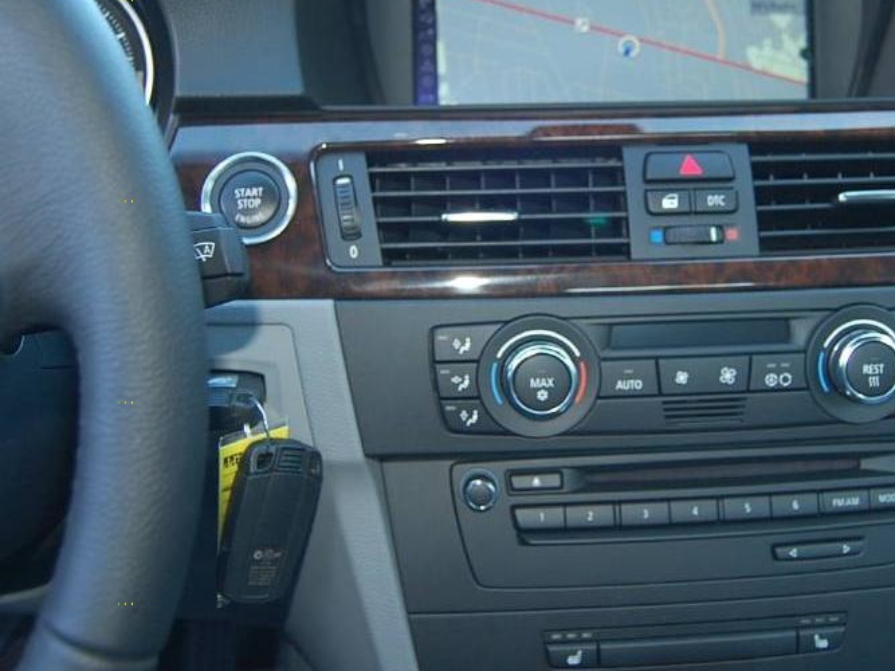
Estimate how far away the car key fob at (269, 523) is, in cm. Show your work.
Edges: (289, 438), (247, 607)
True span ≈ 6.8 cm
Span in the image = √((289 - 247)² + (607 - 438)²) = 174 px
Focal length ≈ 1100 px
Depth = focal length · true span / span in the image = 1100 · 6.8 / 174 = 43.0 cm
